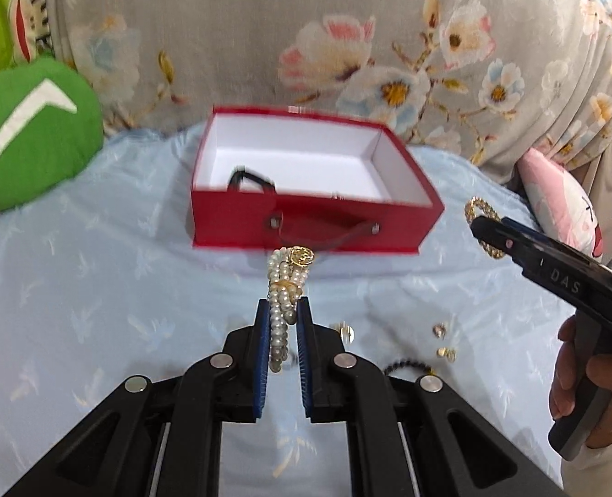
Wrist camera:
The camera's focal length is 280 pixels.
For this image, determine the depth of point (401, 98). 54.3 cm
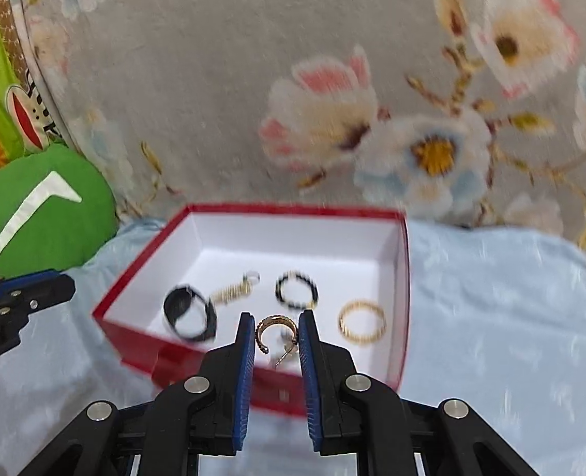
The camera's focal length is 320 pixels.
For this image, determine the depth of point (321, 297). 41.3 cm
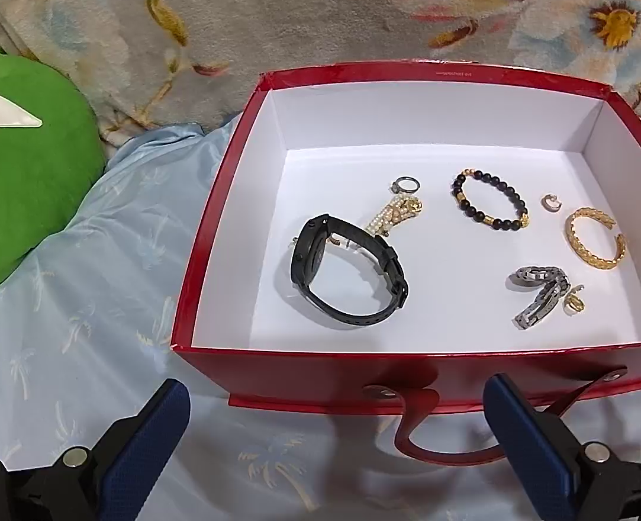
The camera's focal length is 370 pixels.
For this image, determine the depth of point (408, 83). 27.6 cm
